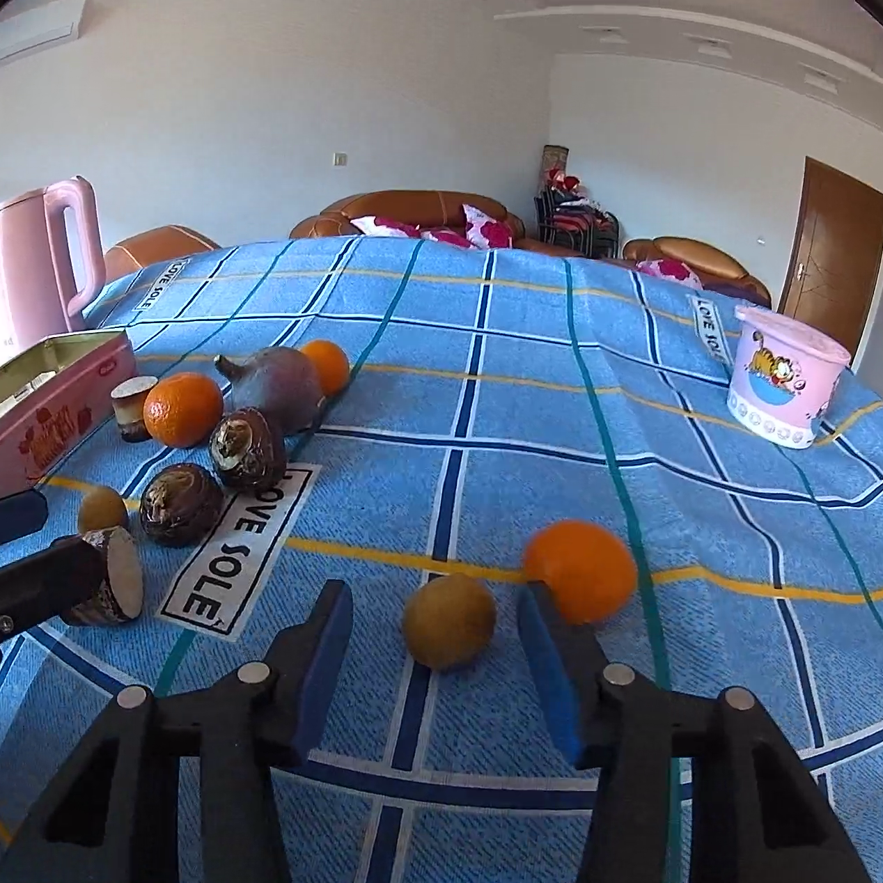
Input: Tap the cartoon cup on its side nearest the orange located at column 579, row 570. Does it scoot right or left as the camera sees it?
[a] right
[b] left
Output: a
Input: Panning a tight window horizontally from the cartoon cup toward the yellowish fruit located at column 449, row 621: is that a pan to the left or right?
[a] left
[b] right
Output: a
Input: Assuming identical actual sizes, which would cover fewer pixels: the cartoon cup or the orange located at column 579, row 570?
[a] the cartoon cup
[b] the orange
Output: a
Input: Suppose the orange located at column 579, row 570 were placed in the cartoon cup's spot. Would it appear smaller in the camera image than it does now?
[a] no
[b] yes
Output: b
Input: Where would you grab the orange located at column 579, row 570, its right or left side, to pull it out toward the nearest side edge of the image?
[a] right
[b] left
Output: a
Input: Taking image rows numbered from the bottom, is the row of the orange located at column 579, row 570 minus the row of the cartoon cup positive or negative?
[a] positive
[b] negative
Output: b
